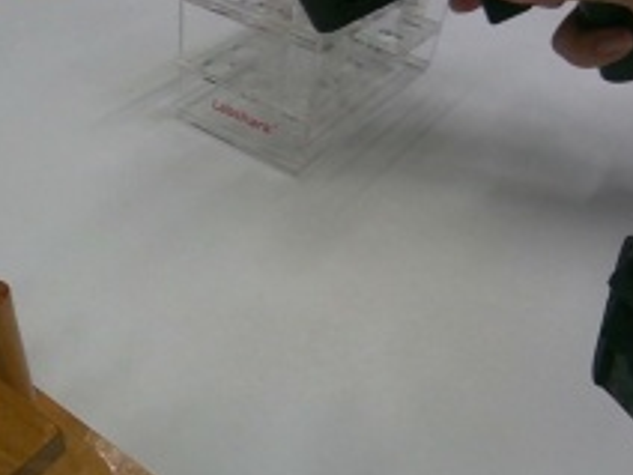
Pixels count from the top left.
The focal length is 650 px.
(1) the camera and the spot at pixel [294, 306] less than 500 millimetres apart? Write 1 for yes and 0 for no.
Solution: 1
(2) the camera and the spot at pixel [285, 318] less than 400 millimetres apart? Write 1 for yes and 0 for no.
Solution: 1
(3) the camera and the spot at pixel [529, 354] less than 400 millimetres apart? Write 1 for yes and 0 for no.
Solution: 1
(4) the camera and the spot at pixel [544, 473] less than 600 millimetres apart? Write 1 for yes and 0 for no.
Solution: 1
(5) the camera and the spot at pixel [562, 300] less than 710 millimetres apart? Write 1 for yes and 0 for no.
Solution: 1
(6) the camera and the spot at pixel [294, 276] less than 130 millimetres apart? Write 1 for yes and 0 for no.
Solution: 0
